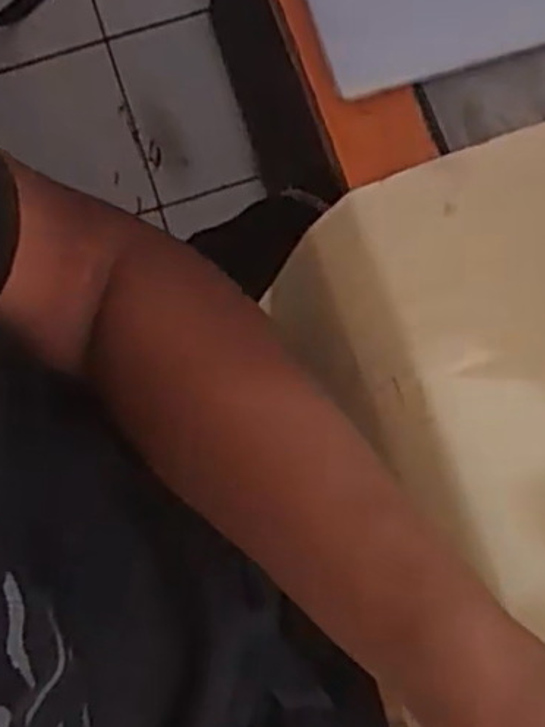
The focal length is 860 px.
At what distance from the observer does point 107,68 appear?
4.710 feet

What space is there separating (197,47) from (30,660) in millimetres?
1262

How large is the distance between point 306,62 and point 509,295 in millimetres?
161

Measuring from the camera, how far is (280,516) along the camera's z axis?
0.344 m

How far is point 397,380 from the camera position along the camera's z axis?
40.8 centimetres

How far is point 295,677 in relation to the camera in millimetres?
462

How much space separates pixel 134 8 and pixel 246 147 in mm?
304

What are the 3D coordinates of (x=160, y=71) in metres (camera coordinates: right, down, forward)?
(-0.175, -0.461, 1.406)

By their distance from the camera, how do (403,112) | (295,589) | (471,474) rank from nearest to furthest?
1. (295,589)
2. (471,474)
3. (403,112)

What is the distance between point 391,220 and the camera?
423 millimetres

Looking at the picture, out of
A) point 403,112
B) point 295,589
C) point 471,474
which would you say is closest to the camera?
point 295,589

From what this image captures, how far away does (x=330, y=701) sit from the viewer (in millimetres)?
467

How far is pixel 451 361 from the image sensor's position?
0.401 meters

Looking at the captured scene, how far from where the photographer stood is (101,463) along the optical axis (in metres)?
0.380

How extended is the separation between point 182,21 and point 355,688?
1200 mm

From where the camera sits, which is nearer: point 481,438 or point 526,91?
point 481,438

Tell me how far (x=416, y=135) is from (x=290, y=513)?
0.205m

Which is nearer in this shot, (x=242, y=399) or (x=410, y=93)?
(x=242, y=399)

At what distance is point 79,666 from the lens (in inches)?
12.85

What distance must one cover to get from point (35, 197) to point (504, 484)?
0.791 ft

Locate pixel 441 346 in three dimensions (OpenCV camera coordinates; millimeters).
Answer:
(81, -8, 404)

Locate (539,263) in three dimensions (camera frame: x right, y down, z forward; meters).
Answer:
(0.129, -0.048, 0.410)

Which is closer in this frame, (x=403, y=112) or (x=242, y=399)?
(x=242, y=399)
